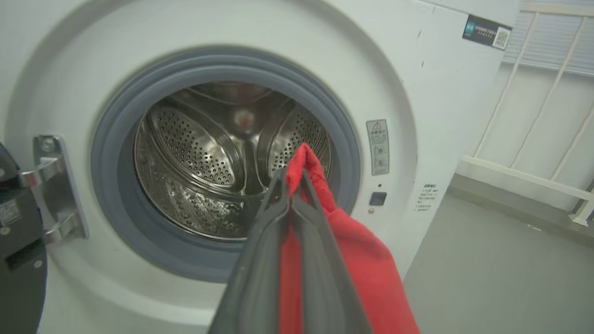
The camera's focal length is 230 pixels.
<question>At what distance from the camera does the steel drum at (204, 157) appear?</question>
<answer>67.8 centimetres</answer>
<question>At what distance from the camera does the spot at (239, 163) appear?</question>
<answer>69.0 centimetres</answer>
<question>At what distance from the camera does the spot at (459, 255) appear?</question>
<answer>93.3 centimetres</answer>
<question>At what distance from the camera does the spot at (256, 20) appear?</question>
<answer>22.2 centimetres</answer>
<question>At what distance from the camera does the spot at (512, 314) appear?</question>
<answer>71.5 centimetres</answer>
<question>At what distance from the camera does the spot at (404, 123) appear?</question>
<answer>28.7 centimetres</answer>
